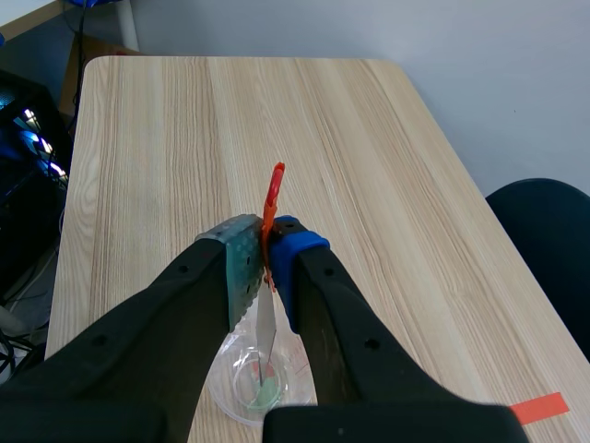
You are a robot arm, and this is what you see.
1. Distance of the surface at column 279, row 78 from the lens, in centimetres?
Estimated at 65.8 cm.
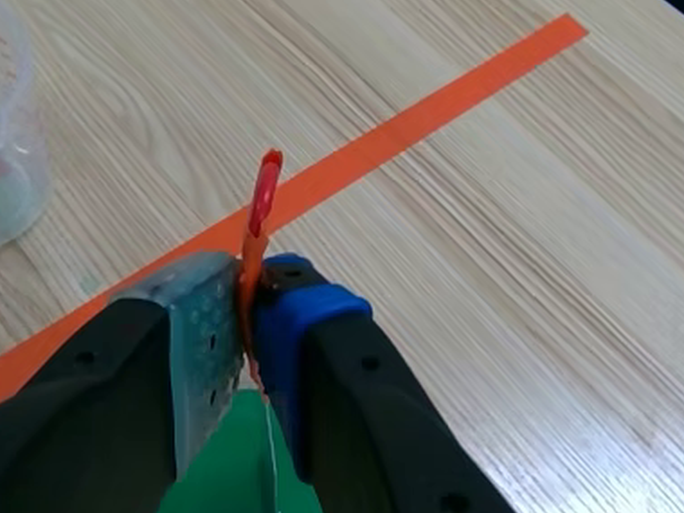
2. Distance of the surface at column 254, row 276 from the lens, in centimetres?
Estimated at 12.6 cm.
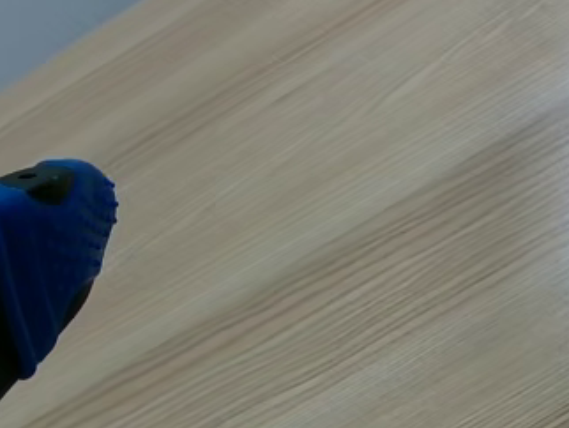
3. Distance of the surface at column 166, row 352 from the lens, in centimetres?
Estimated at 40.7 cm.
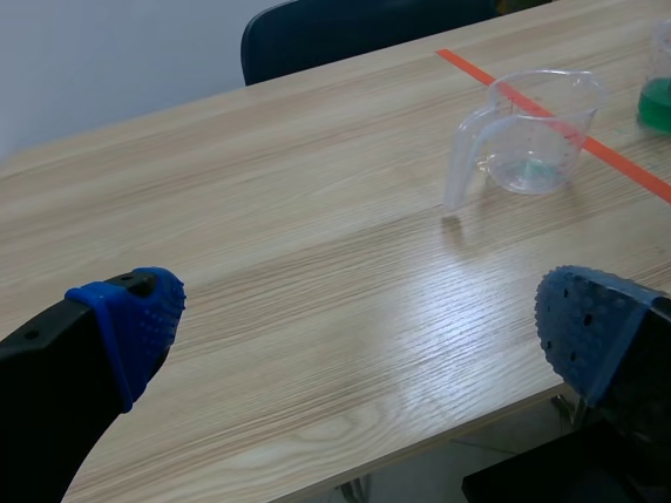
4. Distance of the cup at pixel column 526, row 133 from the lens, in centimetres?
Estimated at 38.6 cm.
